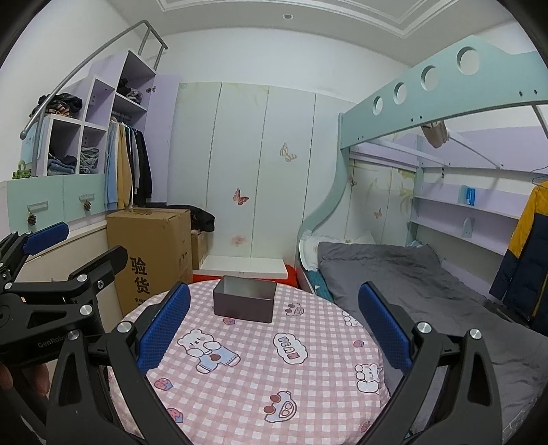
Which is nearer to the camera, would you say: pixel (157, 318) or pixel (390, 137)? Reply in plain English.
Pixel (157, 318), by the look of it.

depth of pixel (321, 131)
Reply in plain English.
Close to 1.60 m.

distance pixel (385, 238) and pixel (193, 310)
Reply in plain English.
Close to 1.85 m.

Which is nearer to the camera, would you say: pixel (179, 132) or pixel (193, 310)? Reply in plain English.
Pixel (193, 310), I think.

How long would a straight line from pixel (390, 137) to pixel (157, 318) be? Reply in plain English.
2.09 m or so.

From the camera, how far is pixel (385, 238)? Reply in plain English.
1.81 m from the camera.

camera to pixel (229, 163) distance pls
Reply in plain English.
Around 1.60 m.

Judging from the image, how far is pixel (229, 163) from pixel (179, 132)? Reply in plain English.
About 0.51 m.

